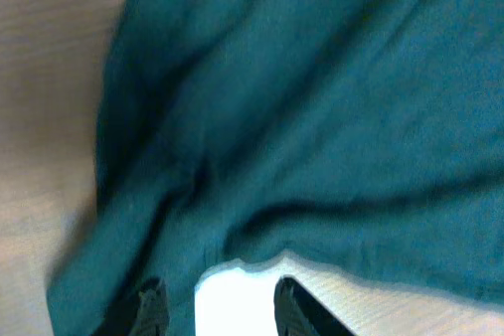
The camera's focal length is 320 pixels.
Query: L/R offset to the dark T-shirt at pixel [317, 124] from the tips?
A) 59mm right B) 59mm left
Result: A) 59mm right
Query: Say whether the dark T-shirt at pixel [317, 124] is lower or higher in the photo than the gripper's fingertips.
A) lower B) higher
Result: B) higher
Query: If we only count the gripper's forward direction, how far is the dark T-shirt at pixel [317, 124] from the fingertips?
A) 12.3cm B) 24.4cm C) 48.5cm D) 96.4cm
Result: A) 12.3cm
